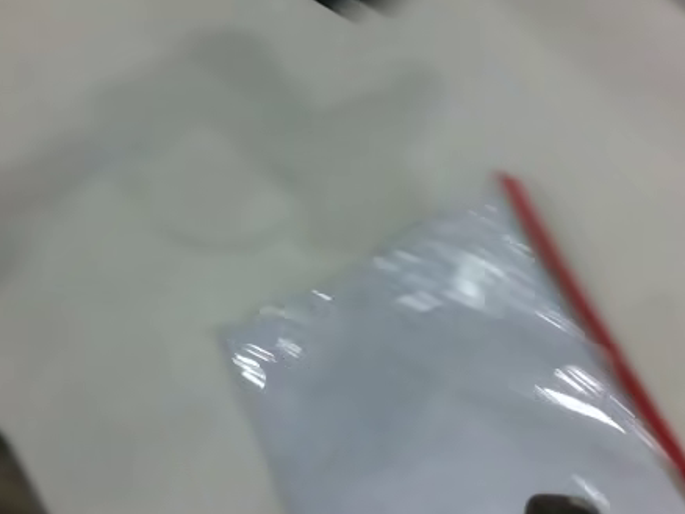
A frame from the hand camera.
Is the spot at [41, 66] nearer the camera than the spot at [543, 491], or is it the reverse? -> the spot at [543, 491]
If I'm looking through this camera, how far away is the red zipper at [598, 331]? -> 636 millimetres
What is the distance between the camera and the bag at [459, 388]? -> 631 millimetres
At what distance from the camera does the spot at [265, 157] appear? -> 736 millimetres
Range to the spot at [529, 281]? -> 659 millimetres
